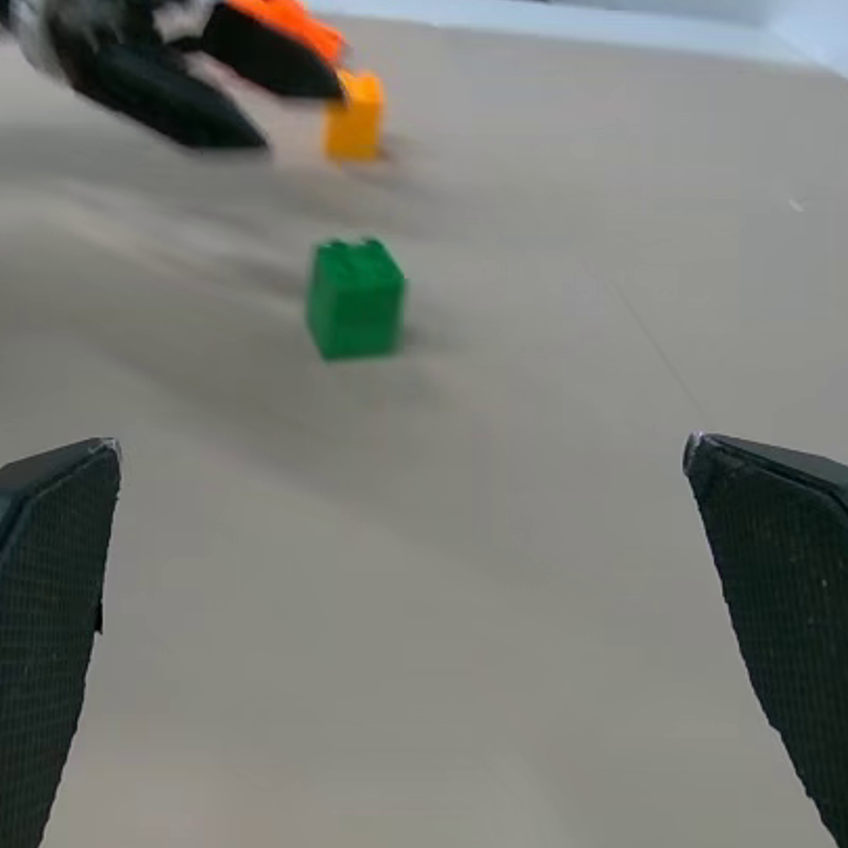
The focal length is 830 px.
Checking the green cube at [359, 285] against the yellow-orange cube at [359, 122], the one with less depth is the green cube.
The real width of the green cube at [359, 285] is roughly 4 centimeters.
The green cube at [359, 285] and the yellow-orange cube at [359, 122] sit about 18 centimeters from each other.
